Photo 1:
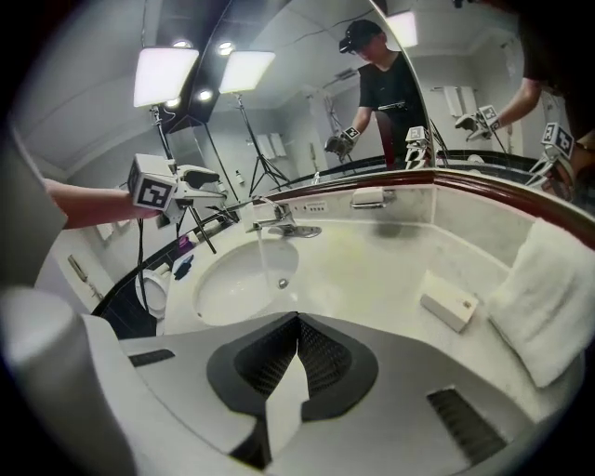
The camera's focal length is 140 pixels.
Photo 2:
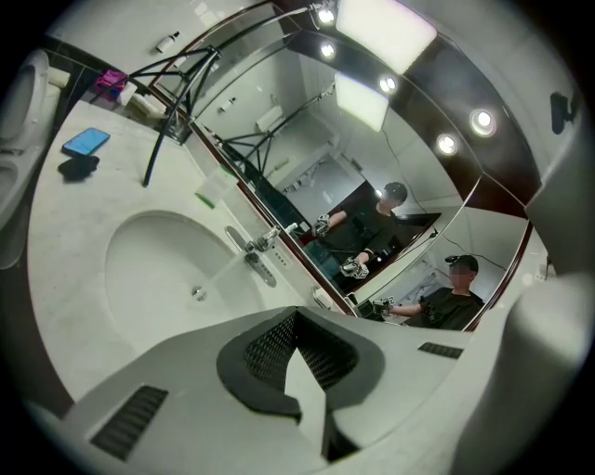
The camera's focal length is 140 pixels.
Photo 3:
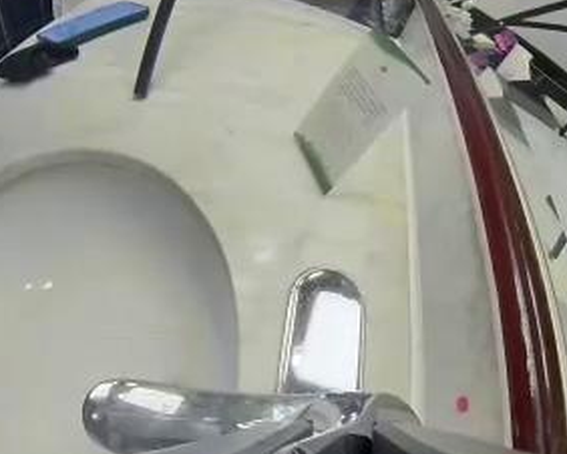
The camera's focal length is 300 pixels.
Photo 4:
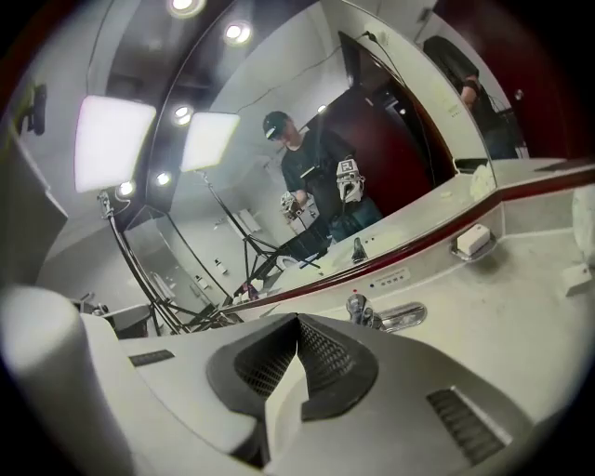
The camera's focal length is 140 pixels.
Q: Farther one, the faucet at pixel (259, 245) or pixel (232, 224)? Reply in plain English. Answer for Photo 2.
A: Farther: pixel (232, 224)
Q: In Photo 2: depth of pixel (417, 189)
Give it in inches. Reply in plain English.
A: About 48.5 inches.
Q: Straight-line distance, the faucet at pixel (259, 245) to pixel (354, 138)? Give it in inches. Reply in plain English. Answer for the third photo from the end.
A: Approximately 78.2 inches.
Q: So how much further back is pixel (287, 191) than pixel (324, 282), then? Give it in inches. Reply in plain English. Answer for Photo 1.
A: That's about 12.0 inches.
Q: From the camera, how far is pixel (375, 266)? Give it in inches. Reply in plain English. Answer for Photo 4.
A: About 13.3 inches.
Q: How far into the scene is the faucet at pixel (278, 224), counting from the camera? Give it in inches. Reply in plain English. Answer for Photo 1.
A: It's 19.1 inches away.
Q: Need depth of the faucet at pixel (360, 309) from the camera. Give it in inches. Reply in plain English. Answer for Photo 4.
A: Around 10.7 inches.
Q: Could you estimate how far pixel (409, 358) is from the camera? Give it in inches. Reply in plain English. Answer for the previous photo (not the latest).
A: Approximately 9.0 inches.
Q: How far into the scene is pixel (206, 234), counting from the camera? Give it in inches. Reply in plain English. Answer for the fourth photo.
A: 54.2 inches or so.
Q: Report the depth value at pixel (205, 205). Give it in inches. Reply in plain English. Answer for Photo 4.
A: About 59.1 inches from the camera.
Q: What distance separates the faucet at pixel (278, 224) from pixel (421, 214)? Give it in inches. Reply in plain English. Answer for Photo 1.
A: Somewhere around 16.7 inches.
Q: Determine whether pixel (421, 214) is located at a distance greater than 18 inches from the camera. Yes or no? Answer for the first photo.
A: No.
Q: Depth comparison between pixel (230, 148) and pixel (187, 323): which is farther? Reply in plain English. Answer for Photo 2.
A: The farther one is pixel (230, 148).
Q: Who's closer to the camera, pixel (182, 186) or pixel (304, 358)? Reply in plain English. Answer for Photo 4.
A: That would be pixel (304, 358).
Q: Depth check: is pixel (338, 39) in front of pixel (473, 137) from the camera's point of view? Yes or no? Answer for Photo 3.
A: No.
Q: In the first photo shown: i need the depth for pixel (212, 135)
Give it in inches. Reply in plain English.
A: 49.4 inches from the camera.
